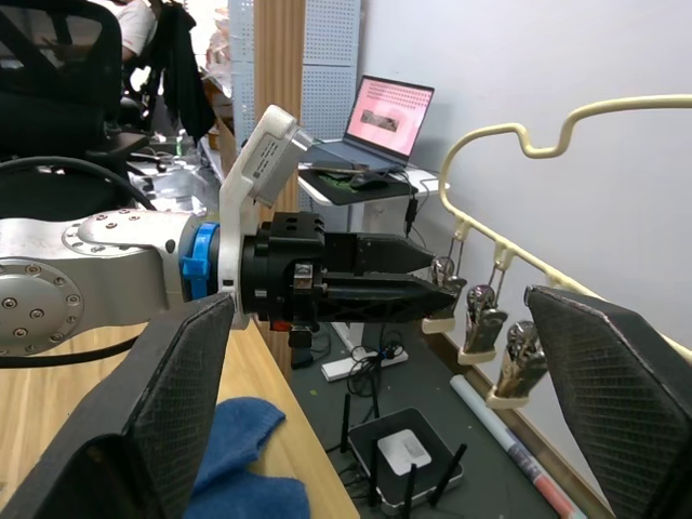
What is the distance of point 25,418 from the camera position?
405 millimetres

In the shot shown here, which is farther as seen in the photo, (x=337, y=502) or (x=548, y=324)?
(x=337, y=502)

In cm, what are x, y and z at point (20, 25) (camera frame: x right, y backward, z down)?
(-91.1, -116.4, -64.3)

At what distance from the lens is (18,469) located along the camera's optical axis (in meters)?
0.365

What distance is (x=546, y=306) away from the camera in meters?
0.100

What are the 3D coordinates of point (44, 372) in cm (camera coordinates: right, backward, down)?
(-32.7, -45.1, 12.6)

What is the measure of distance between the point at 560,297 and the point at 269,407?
38.3cm

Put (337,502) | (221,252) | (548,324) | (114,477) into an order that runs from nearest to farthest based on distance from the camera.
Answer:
(114,477) < (548,324) < (221,252) < (337,502)

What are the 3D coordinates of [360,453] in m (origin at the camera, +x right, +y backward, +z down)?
(0.039, -1.176, 0.553)

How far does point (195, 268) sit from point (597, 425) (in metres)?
0.182

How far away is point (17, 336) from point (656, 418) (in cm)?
24.8

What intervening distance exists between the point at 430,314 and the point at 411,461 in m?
1.079

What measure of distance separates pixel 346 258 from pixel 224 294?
150 millimetres

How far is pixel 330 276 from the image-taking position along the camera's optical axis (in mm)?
215

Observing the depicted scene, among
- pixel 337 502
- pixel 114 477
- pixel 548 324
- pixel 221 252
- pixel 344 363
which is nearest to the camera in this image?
pixel 114 477

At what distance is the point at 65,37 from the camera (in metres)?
1.221

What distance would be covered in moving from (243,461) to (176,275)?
0.236 m

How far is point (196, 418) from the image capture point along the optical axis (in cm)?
7.8

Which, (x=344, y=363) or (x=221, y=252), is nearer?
(x=221, y=252)

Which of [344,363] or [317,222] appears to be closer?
[317,222]

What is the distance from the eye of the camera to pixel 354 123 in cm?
154.8

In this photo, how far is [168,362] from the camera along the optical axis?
6.9 centimetres

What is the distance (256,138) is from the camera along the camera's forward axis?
0.194m
